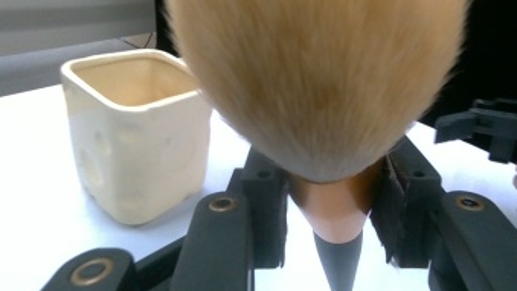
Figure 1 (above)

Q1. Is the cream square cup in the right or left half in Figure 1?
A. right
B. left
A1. B

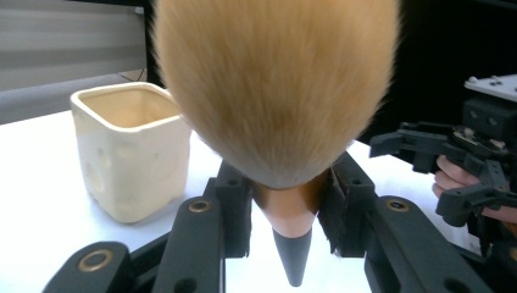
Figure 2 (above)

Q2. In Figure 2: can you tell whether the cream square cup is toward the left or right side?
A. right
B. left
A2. B

